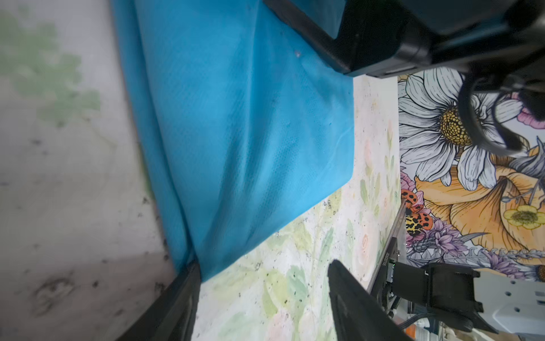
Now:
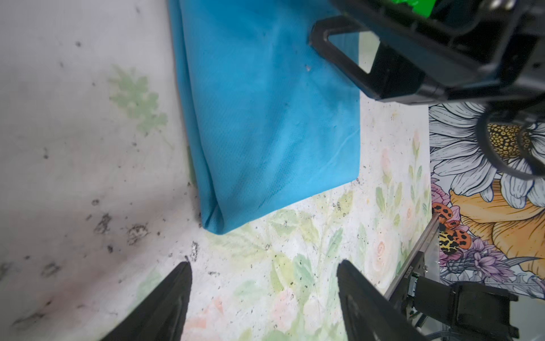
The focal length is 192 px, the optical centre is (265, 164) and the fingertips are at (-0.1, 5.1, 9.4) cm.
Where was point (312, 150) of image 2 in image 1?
[307, 155]
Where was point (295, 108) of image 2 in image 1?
[284, 104]
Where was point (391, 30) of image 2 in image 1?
out of view
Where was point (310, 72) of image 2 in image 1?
[299, 58]
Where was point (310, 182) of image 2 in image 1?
[307, 194]
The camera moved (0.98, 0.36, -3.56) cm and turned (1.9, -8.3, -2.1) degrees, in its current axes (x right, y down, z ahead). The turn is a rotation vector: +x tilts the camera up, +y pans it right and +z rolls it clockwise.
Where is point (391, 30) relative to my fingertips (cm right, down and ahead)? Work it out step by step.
In image 1: out of view, so can't triangulate
Estimated depth ~ 8.8 cm
Right of the camera ~ 5.8 cm
Down from the camera ~ -5.7 cm
From the fingertips = (right, down, depth) - fingertips = (5.8, -5.7, 8.8) - (-0.1, 5.1, 9.4) = (5.9, -10.8, -0.6) cm
Between the fingers? no
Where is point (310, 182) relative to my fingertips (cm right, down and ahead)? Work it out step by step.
In image 1: (307, 194)
Lens distortion: small
Without the rotation = (307, 194) rotated by (-1.9, 8.3, 2.1) degrees = (336, 204)
Shift in x = 336 - 310 = 26 px
Pixels from centre = 336 - 265 = 71 px
Depth = (focal length * move right - pixels from centre * move ahead) / shift = (192 * 0.98 - 71 * (-3.56)) / 26 = (188.16 - (-252.76)) / 26 = 440.92 / 26 = 17.0 cm
Right of the camera = (x - centre x) * depth / focal length = (310 - 265) * 17.0 / 192 = 4.0 cm
Down from the camera = (y - centre y) * depth / focal length = (182 - 164) * 17.0 / 192 = 1.6 cm
From the fingertips = (right, down, depth) - fingertips = (4.0, 1.6, 17.0) - (-0.1, 5.1, 9.4) = (4.1, -3.5, 7.6) cm
Between the fingers? no
